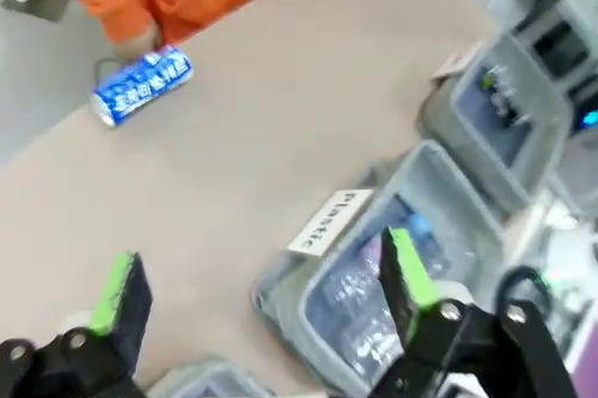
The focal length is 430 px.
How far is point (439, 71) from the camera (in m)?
0.687
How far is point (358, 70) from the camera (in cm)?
64.8
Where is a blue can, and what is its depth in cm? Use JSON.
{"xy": [161, 71], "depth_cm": 52.3}
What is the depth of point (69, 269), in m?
0.450
